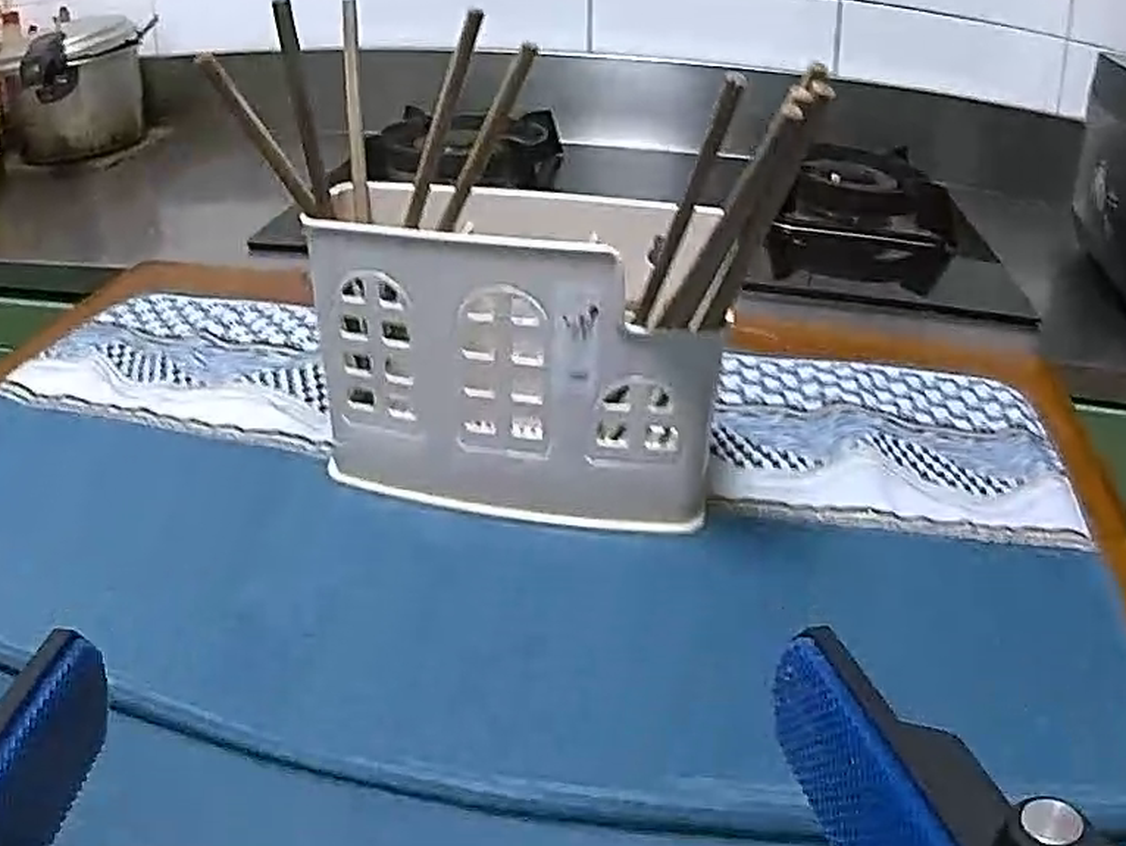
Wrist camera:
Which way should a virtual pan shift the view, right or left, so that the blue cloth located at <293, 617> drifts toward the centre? Left.
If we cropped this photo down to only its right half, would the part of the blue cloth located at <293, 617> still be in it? No.
